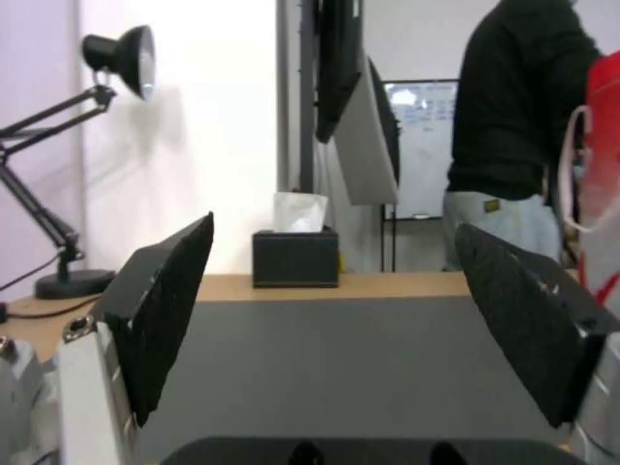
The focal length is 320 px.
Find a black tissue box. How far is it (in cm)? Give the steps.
Position in the image: (287, 260)
Edge pixels: (252, 258), (338, 258)
Apparent size = 338 - 252 = 86 px
Real size ≈ 19.5 cm
Distance = focal length · real size / apparent size = 320 · 19.5 / 86 = 72.6 cm
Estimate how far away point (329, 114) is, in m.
1.080
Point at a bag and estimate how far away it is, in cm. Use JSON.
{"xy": [599, 192], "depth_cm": 42.2}
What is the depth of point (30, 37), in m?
0.816
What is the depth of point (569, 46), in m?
0.951
